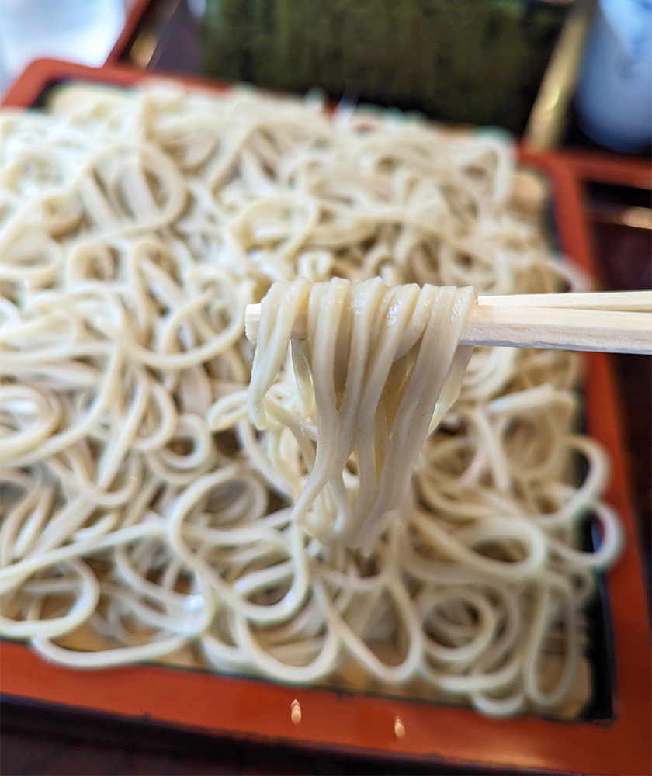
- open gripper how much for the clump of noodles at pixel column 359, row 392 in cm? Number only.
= 3.8
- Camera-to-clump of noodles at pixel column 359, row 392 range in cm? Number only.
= 16.5
